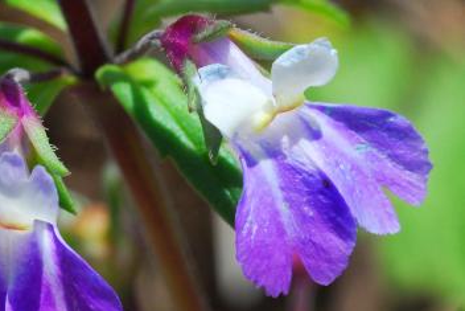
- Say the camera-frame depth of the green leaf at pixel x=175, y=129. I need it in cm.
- ~11 centimeters.
